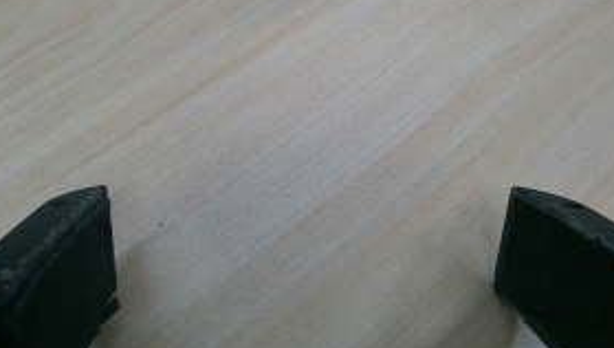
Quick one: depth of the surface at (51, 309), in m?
About 0.065 meters.
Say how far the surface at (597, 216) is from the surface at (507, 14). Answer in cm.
Best guess: 8.9 centimeters.
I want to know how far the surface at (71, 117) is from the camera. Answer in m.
That's 0.121 meters.
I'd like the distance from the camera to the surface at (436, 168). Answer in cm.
Close to 12.2 centimeters.
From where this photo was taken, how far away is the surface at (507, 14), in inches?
It's 5.9 inches away.
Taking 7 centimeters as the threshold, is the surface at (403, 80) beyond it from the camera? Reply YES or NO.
YES.
